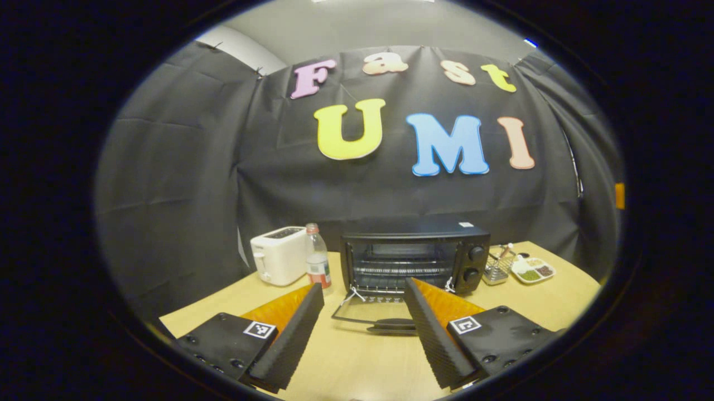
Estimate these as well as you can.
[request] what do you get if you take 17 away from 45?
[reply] 28
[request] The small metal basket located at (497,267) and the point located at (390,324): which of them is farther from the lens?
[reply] The small metal basket.
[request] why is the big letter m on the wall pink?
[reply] the big m is actually blue, not pink.
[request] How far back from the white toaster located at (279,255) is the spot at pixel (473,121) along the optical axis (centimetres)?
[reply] Approximately 15.6cm.
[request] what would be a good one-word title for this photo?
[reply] appliances
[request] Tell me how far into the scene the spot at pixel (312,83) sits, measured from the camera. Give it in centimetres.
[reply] Approximately 84.6cm.
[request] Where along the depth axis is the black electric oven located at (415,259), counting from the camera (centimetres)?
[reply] Approximately 58.2cm.
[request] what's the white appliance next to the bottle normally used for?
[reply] it's used for toasting slices of bread.
